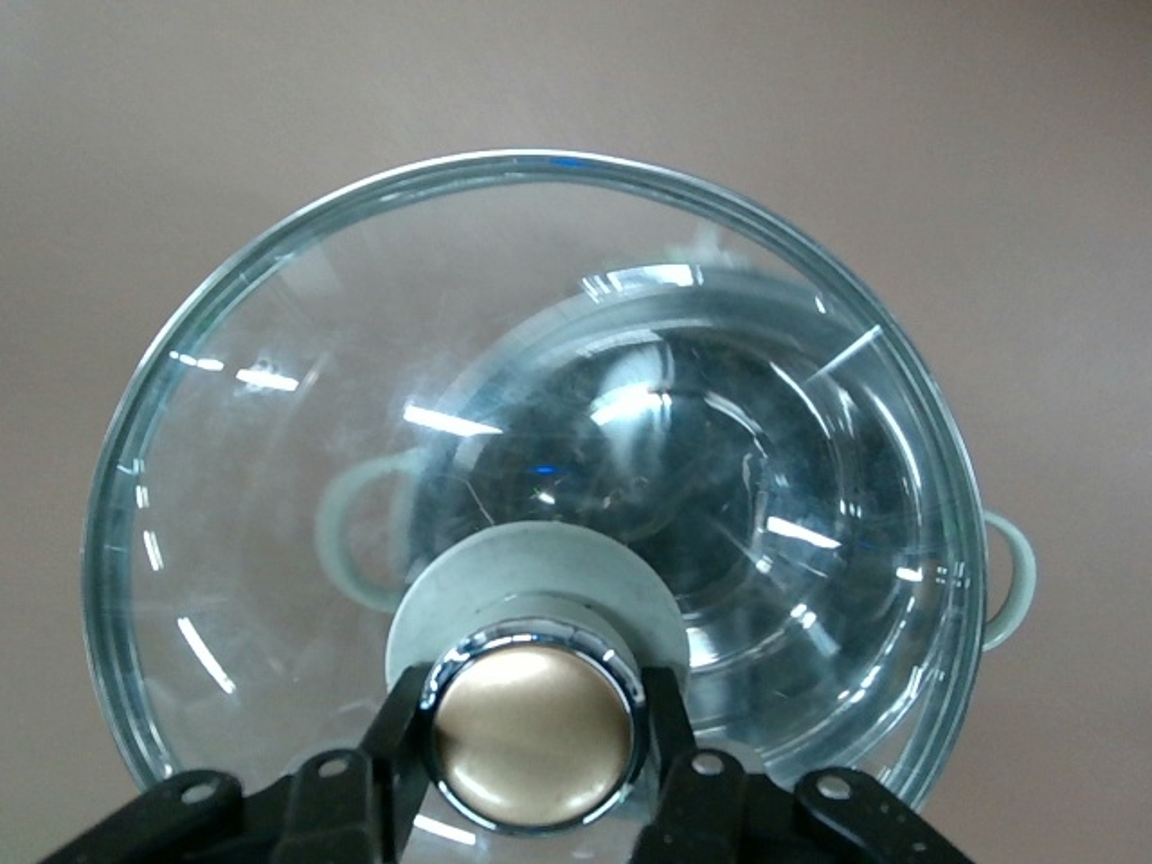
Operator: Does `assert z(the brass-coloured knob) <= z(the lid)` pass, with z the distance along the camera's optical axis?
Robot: yes
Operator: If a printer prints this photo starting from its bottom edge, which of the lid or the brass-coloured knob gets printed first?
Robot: the brass-coloured knob
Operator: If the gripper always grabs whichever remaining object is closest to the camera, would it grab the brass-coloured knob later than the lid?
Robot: no
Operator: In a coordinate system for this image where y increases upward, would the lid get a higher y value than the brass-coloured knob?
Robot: yes
